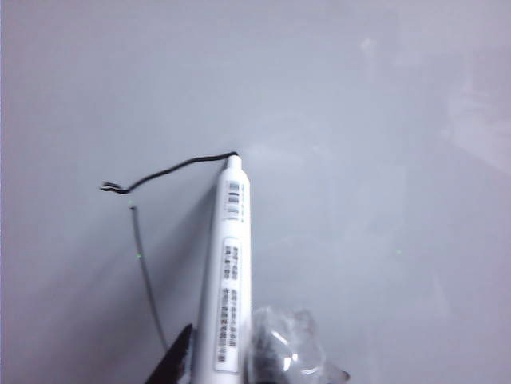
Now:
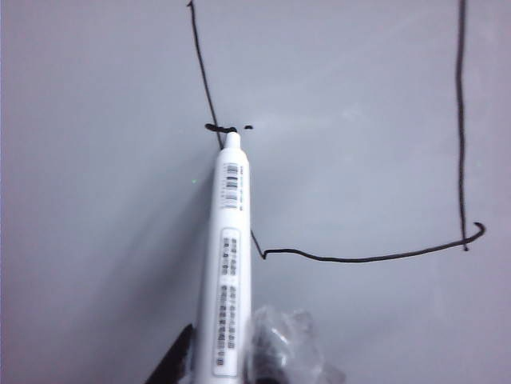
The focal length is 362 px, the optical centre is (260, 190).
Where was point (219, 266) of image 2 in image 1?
moved
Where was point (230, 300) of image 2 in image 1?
moved
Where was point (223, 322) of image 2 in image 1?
moved
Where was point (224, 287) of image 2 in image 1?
moved
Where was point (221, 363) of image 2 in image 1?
moved
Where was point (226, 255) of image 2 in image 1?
moved
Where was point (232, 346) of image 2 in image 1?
moved
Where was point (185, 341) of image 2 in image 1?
on the gripper
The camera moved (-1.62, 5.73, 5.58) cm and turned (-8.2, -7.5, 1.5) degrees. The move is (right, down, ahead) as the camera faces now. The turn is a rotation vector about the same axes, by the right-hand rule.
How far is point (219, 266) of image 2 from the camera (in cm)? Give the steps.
In image 1: it moved, so can't triangulate
Depth: about 10.9 cm
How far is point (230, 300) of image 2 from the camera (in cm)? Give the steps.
In image 1: it moved, so can't triangulate
Depth: about 10.3 cm
